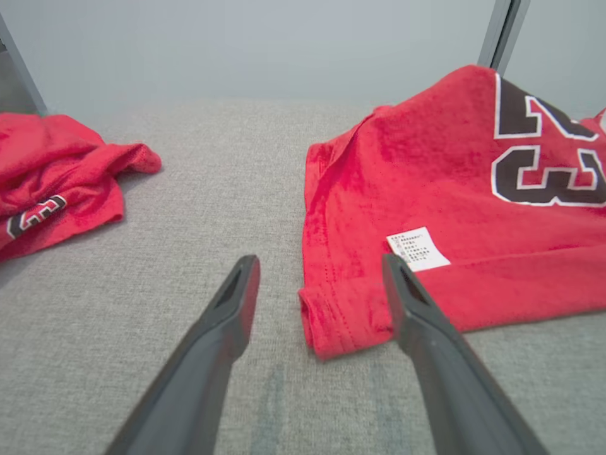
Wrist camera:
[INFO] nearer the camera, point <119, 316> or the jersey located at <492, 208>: Point <119, 316>.
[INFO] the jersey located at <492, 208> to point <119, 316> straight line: 9.1 in.
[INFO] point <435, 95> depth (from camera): 8.4 in.
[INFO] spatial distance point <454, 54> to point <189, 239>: 26.2 in.
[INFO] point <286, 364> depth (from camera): 5.7 in.
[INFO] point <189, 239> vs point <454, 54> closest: Point <189, 239>.
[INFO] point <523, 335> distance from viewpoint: 5.7 in.
